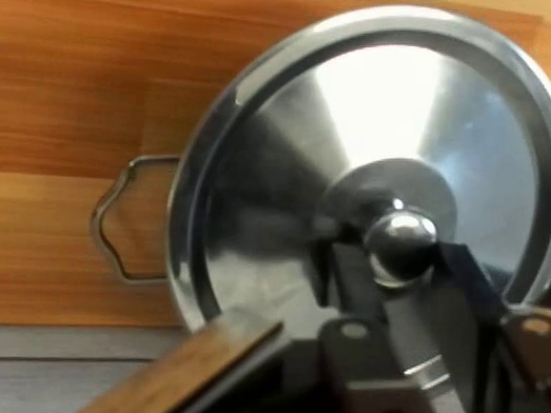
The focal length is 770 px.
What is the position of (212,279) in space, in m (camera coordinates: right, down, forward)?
(-0.015, 0.017, 0.184)

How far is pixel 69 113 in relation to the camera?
7.80 inches

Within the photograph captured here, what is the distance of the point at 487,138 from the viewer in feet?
0.613

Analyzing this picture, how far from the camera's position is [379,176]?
0.180 m

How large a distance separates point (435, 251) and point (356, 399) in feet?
0.228

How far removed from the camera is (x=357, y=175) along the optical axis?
17.9 centimetres

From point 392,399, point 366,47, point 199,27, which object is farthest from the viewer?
point 199,27

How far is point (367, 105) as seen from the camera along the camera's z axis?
17.5 cm

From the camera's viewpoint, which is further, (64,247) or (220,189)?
(64,247)

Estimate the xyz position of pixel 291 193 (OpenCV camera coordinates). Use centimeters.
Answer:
(0.4, -0.3, 17.8)

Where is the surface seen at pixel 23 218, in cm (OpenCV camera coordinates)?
(-6.8, 0.3, 21.0)

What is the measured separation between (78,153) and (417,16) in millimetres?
94

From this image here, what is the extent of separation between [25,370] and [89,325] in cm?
2.8

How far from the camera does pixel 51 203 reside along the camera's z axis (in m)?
0.209

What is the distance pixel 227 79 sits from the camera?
7.99 inches

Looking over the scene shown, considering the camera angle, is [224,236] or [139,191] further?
[139,191]

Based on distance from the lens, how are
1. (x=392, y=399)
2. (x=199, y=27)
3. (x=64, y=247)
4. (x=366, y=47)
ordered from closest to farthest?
(x=392, y=399) < (x=366, y=47) < (x=199, y=27) < (x=64, y=247)

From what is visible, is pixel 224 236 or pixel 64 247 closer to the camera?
pixel 224 236

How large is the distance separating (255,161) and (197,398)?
0.078 m

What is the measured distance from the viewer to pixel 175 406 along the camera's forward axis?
0.105 meters

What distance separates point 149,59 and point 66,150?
1.28 inches

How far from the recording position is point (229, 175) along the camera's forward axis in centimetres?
17.6

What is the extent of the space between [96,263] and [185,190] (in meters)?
0.060
